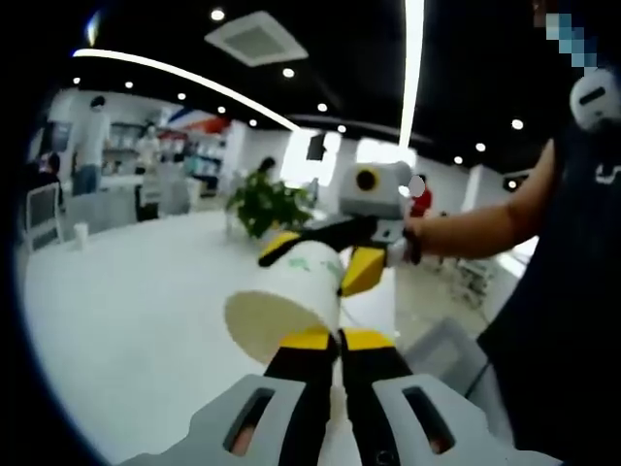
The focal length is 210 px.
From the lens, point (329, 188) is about 558.3 centimeters away.
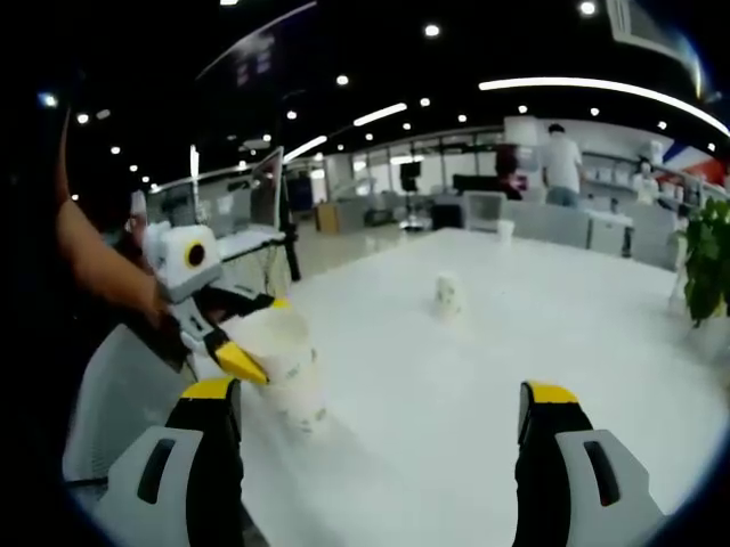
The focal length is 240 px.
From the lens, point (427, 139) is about 518.8 centimeters away.
